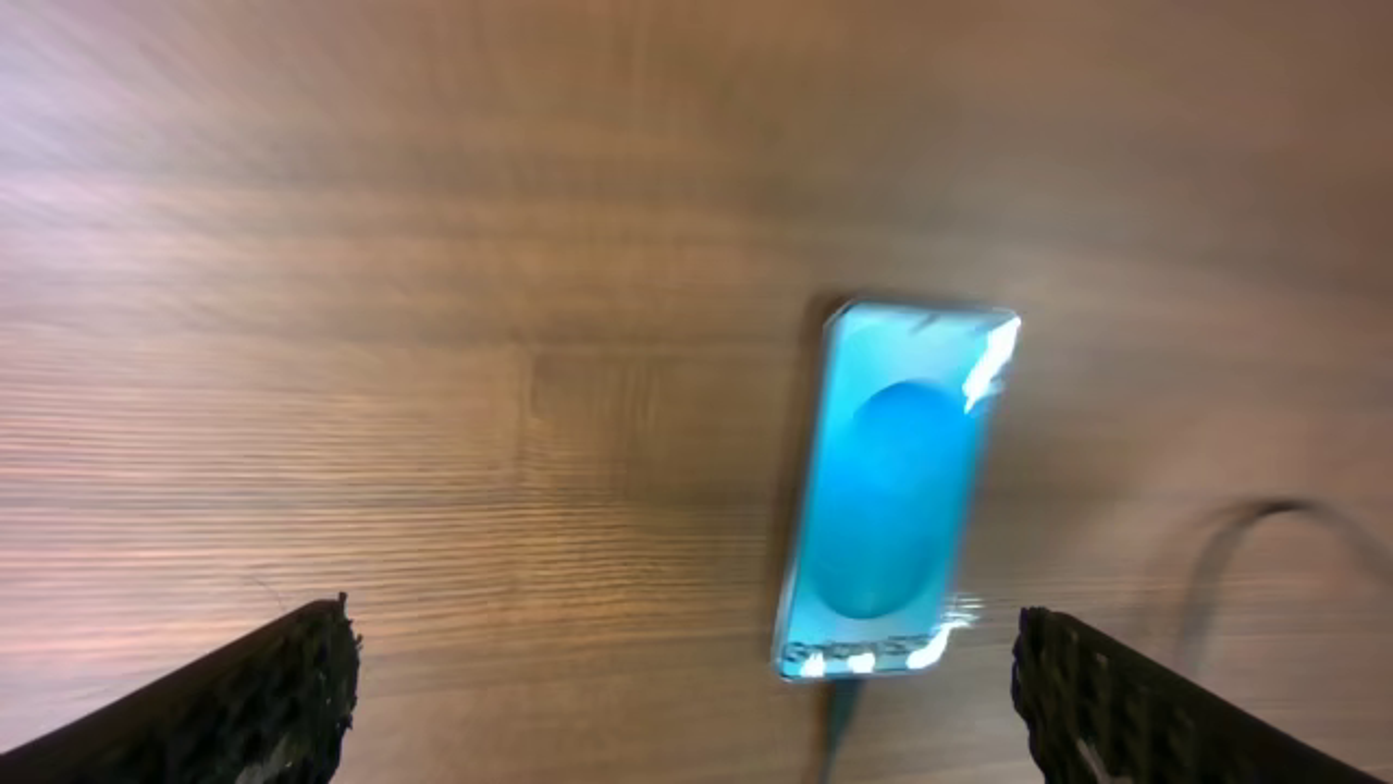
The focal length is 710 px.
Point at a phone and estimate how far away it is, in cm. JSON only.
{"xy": [917, 358], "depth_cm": 25.0}
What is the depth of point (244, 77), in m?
0.182
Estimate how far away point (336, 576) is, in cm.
22.0
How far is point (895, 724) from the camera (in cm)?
30.3
